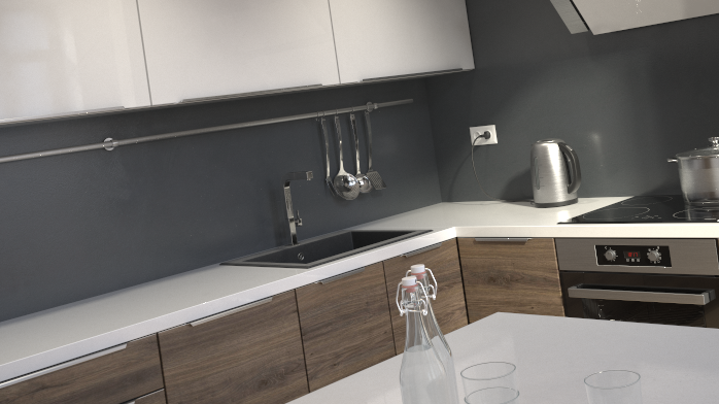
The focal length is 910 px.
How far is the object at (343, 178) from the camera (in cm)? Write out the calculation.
Edges: (338, 112), (350, 200)
Physical size ≈ 37.8 cm
Apparent size = sqrt((350 - 338)^2 + (200 - 112)^2) = 89 px
Distance = focal length * physical size / apparent size = 910 * 37.8 / 89 = 386.5 cm
